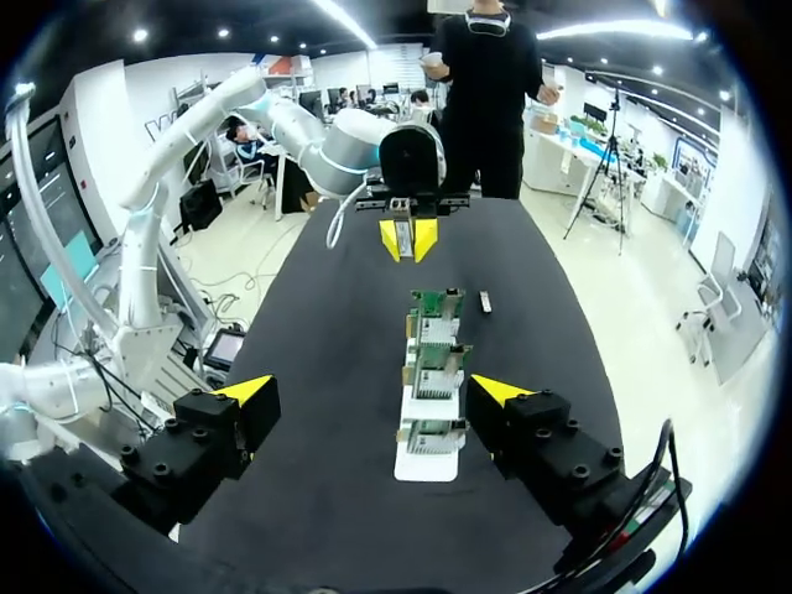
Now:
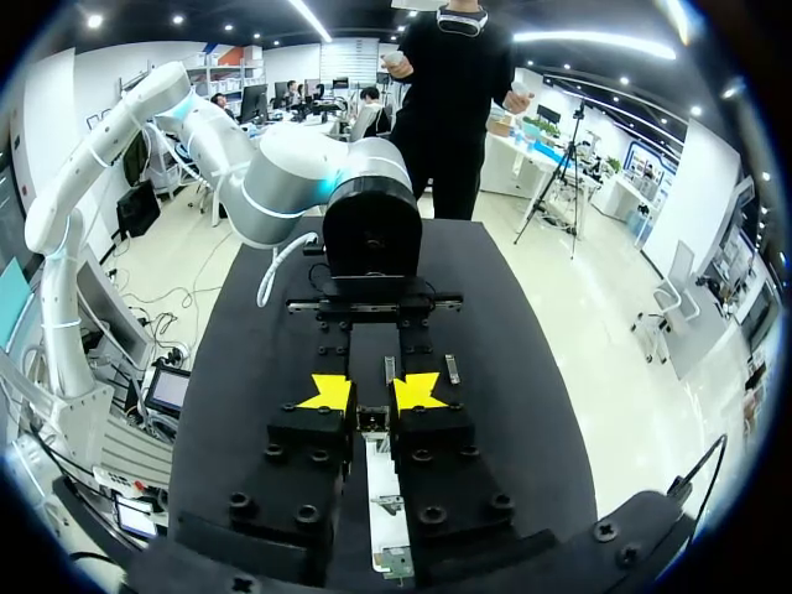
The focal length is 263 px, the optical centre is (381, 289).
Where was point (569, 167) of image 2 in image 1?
[613, 161]
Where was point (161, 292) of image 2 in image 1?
[224, 277]
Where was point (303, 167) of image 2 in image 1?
[368, 136]
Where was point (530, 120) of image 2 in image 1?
[577, 119]
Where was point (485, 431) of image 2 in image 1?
[513, 353]
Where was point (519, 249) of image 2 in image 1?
[567, 244]
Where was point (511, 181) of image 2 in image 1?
[561, 180]
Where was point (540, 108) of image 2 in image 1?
[586, 106]
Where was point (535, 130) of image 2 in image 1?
[581, 128]
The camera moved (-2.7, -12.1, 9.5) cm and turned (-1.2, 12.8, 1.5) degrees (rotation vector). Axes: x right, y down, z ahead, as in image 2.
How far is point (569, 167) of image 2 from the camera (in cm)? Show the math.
In image 1: (613, 161)
Lens distortion: too large to triangulate
Depth by eye ≈ 182.8 cm
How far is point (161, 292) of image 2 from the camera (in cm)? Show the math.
In image 1: (224, 277)
Lens distortion: too large to triangulate
Depth by eye ≈ 145.7 cm
